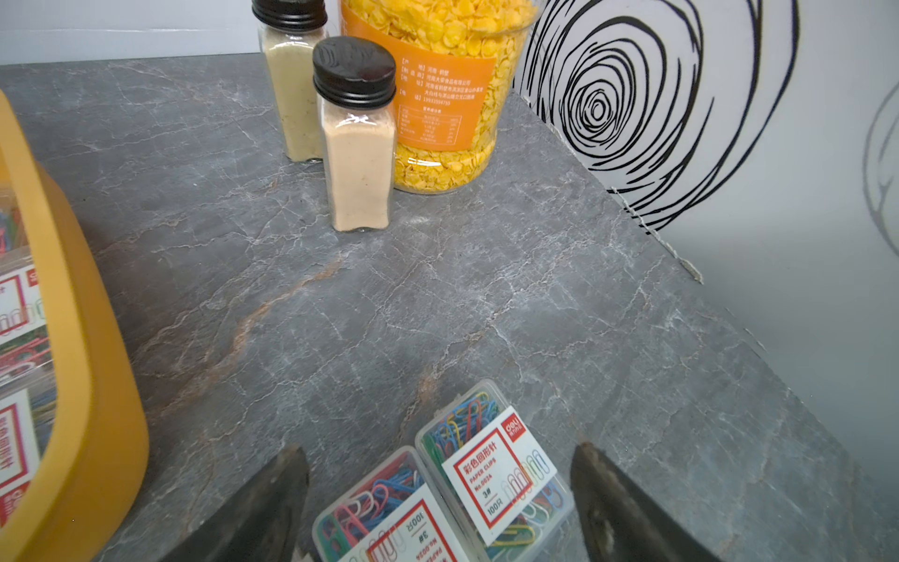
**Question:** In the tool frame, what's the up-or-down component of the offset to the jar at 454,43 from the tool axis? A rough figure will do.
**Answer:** Around 120 millimetres up, I think.

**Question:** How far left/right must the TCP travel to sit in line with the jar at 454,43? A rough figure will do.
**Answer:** Looks like 6 millimetres right.

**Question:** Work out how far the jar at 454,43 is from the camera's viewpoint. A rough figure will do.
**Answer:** About 178 millimetres from the camera.

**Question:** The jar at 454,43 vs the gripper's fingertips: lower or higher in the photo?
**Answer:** The jar at 454,43 is higher in the photo.

